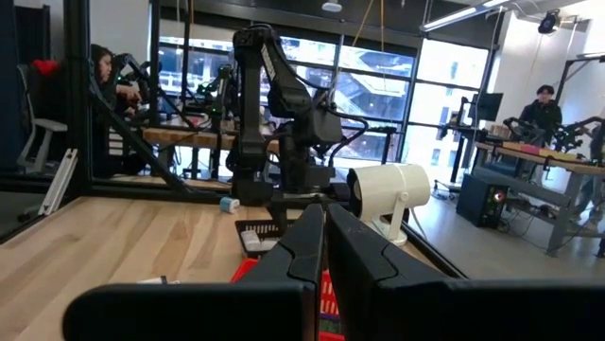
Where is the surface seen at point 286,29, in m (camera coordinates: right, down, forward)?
(-0.181, -1.825, 4.070)

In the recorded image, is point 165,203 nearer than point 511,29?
Yes

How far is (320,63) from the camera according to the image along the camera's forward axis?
4.221 metres

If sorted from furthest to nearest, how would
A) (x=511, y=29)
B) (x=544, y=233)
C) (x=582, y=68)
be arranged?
1. (x=511, y=29)
2. (x=582, y=68)
3. (x=544, y=233)

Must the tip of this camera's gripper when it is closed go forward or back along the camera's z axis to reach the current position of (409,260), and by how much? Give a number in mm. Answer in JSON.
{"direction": "back", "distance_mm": 43}

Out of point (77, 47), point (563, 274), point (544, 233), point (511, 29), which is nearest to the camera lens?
point (77, 47)

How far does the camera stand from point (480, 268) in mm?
2251

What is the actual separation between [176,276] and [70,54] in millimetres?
514

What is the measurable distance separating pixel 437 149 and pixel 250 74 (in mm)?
4270

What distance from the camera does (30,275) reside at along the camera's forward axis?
40.9 centimetres

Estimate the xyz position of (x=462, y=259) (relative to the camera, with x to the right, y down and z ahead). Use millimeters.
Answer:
(1254, 703, 2367)

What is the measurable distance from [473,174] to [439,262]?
3.110 metres

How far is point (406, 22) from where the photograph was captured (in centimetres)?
423.1

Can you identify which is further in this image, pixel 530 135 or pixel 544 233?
pixel 530 135

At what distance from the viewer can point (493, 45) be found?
4280mm

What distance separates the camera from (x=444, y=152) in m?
4.312

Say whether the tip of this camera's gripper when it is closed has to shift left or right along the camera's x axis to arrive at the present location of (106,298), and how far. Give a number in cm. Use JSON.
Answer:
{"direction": "left", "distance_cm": 3.3}

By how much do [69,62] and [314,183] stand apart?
22.16 inches

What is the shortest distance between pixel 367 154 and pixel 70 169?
410.5cm

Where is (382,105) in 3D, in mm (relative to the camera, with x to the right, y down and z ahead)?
(1175, -895, 4431)

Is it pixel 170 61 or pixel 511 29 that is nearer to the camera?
pixel 170 61

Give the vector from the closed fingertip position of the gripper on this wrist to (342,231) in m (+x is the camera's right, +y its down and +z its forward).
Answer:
(0.001, -0.002, -0.027)

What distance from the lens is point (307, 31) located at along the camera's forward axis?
4110 millimetres

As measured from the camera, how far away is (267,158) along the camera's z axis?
29.09 inches

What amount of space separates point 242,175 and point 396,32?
13.893 ft

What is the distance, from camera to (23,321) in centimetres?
33.6

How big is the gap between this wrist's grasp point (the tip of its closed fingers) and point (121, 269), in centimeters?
45.2
